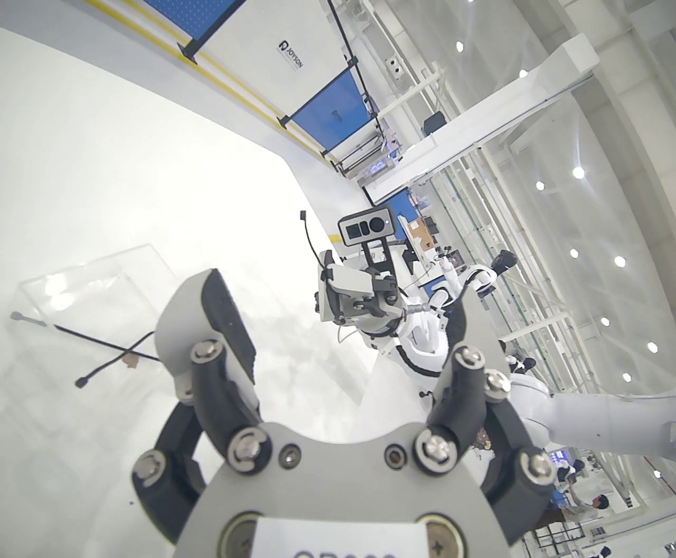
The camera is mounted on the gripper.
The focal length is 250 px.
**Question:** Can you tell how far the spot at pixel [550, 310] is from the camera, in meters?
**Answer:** About 5.064 m

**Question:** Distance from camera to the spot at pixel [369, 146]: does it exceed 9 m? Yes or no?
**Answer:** No

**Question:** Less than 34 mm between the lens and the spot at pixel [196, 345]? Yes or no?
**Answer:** No

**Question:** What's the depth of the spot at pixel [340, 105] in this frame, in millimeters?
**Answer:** About 3366 mm

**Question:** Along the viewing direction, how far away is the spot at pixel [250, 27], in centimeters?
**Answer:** About 191.5 cm

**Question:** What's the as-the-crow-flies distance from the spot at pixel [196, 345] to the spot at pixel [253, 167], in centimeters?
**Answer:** About 53.7 cm

